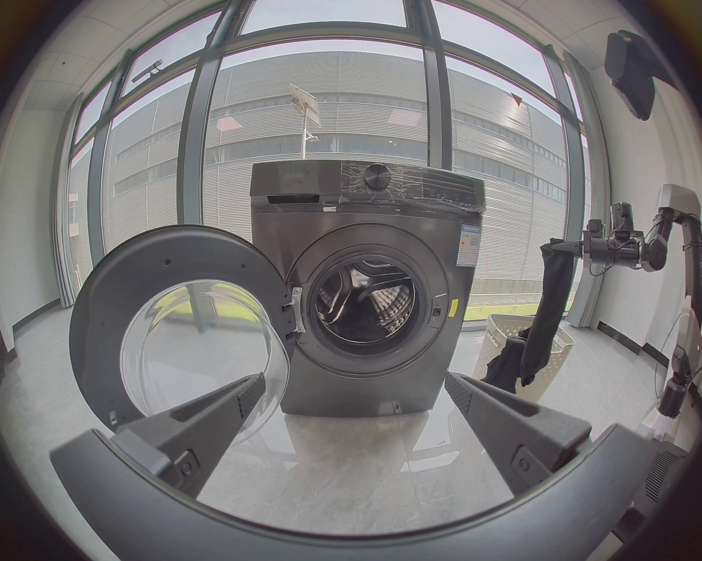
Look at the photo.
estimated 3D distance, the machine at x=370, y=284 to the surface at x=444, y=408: 25.0 in
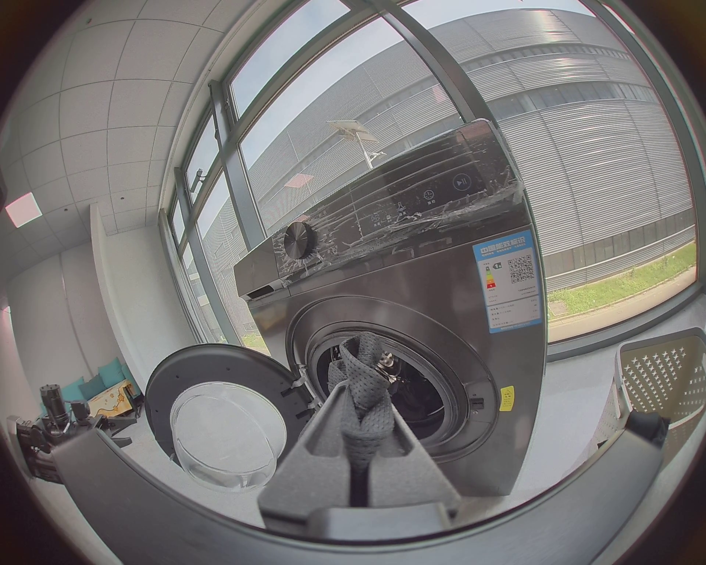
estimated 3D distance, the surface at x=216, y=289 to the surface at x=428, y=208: 108.9 in
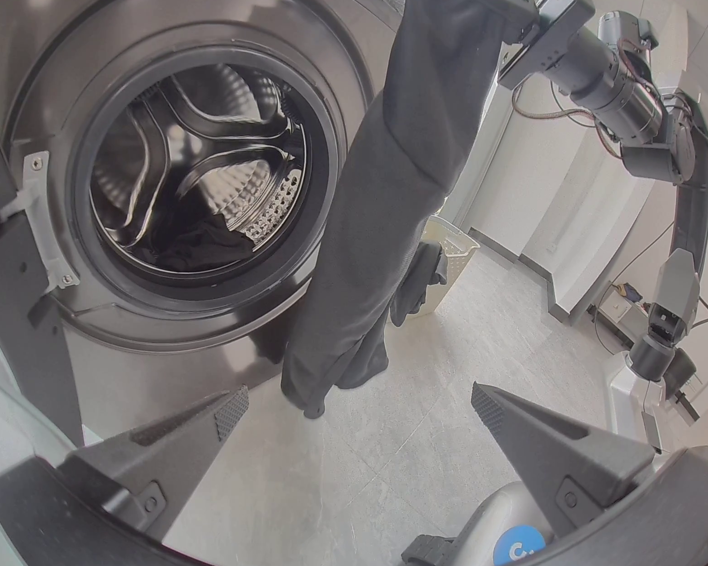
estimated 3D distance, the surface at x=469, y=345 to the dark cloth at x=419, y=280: 17.8 in
